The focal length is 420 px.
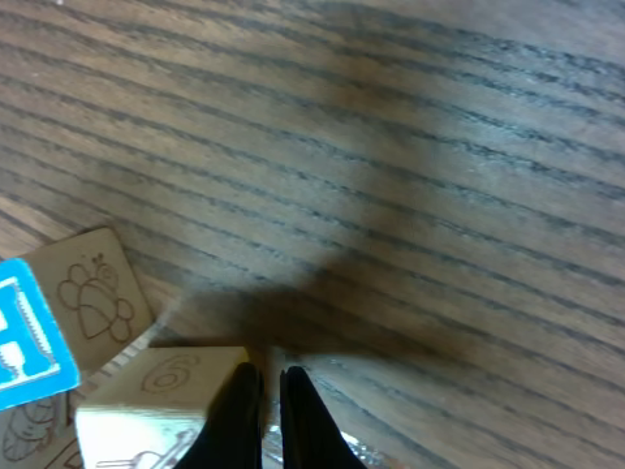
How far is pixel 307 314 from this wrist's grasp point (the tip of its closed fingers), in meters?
0.019

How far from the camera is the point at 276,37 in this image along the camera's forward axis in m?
0.093

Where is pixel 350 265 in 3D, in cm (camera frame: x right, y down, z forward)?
(0.9, 0.7, 10.1)

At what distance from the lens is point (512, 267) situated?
9.6 cm

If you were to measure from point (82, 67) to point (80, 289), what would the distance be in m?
0.056

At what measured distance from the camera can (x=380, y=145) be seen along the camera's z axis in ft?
0.311

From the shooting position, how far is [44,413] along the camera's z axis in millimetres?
114

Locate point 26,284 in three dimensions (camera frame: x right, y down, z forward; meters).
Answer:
(-0.058, 0.010, 0.081)

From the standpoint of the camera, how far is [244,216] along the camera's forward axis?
103 mm

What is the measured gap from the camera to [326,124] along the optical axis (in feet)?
0.313

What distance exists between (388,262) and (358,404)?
38 millimetres

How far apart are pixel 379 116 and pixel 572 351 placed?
6.7cm

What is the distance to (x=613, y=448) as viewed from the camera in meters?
0.101

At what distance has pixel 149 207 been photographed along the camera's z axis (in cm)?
10.7

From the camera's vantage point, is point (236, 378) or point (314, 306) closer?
point (236, 378)

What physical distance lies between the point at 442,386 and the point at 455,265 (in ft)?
0.100

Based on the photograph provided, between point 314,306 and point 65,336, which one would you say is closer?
point 65,336

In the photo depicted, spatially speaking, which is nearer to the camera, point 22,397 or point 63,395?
point 22,397

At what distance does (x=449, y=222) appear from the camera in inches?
3.77

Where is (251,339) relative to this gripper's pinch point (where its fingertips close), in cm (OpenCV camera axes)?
(-0.9, -0.7, 1.5)

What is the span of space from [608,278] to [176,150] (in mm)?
101

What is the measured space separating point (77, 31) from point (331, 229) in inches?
3.13

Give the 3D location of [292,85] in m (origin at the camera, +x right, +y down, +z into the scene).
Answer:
(-0.005, -0.034, 0.095)

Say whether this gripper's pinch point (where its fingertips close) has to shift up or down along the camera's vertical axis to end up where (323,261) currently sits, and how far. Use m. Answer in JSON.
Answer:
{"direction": "up", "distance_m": 0.028}

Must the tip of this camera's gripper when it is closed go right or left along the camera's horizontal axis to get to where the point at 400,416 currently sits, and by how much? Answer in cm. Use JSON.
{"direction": "right", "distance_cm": 2.9}
